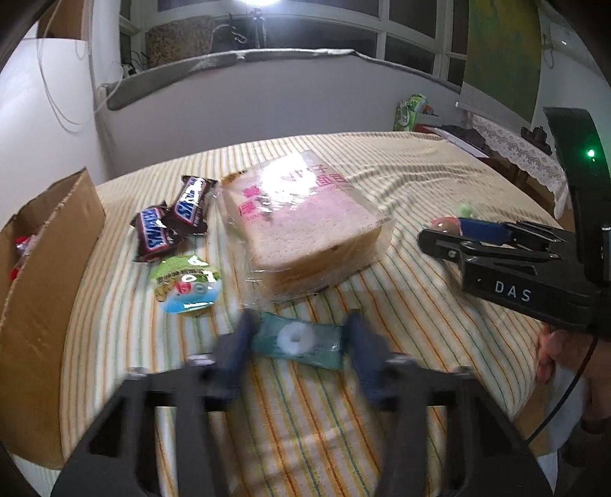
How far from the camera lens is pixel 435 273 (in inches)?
5.65

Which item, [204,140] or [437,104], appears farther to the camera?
[437,104]

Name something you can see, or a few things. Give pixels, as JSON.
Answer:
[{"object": "open cardboard box", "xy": [46, 275]}, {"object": "white ring candy", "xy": [296, 340]}]

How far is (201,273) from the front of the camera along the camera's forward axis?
0.12 meters

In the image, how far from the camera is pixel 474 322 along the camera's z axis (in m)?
0.12

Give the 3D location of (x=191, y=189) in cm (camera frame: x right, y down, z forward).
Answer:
(-9.4, -5.5, 18.0)

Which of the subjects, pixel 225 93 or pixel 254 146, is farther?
pixel 225 93

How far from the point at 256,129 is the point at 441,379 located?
779mm

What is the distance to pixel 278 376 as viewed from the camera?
0.10m

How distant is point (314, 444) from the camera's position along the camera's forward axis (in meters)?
0.07

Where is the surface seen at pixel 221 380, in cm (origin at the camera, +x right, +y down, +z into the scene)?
(-2.7, 4.3, 6.9)

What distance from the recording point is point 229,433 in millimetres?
77

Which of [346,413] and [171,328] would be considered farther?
[171,328]

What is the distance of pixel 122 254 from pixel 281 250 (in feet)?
0.47

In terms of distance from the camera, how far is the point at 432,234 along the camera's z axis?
0.489 ft

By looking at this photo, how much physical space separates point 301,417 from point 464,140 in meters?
1.06

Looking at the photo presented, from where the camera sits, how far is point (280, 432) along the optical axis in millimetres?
79

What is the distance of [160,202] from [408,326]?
24.1 centimetres
